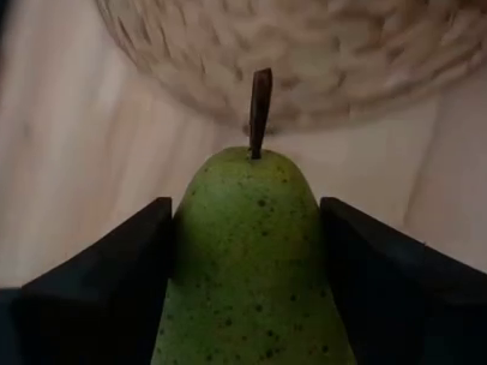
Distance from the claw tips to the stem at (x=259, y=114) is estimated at 1.2 inches.
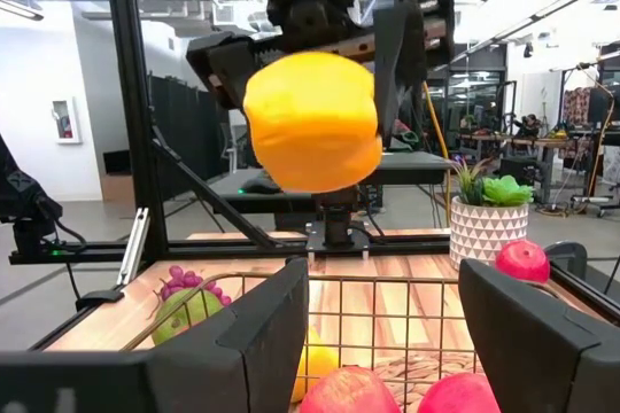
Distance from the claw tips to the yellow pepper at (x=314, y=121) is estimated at 4.0 inches.
